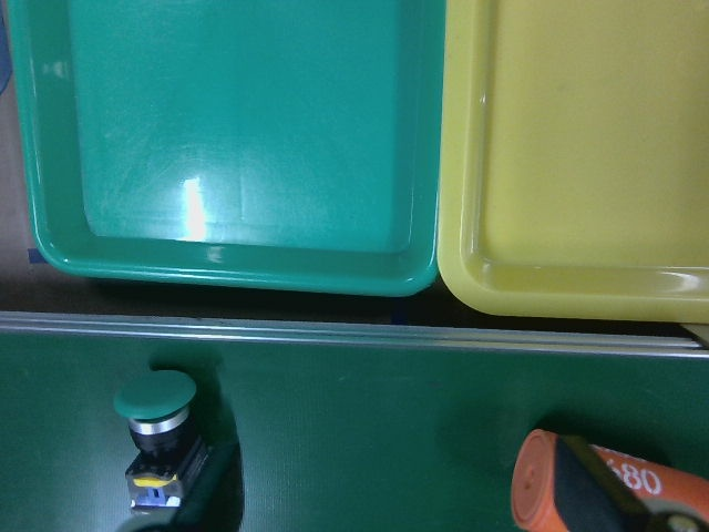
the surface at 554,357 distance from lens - 24.6 cm
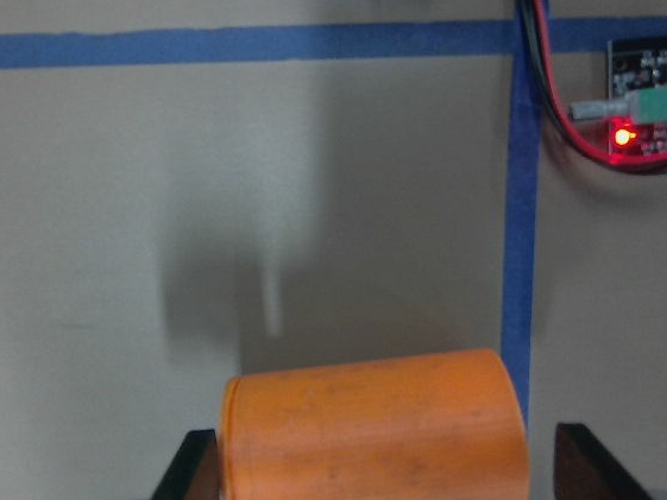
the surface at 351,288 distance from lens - 17.8 cm
